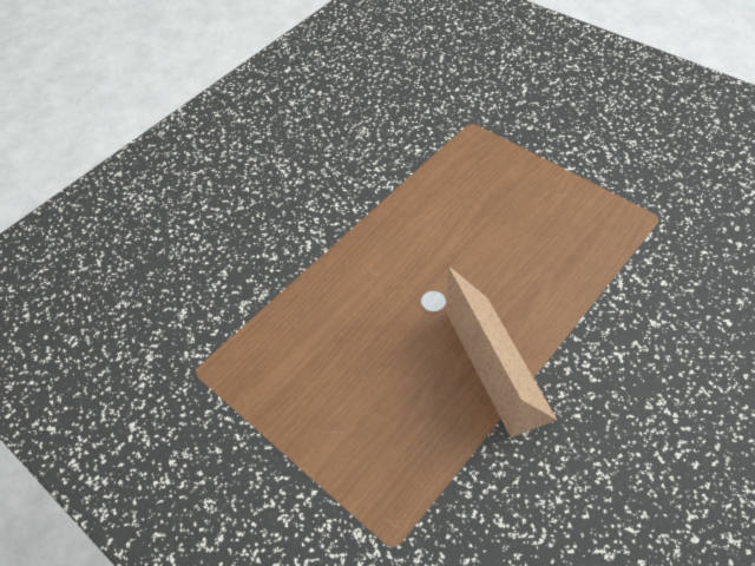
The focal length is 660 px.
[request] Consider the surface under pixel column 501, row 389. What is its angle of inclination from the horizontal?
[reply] About 90 degrees.
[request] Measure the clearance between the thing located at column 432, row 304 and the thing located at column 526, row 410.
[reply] About 0.004 meters.
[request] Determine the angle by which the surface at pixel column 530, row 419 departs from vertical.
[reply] About 0 degrees.
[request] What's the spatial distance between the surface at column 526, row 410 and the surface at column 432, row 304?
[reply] About 0.139 meters.
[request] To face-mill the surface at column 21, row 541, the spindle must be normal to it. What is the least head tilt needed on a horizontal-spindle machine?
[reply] About 90 degrees.
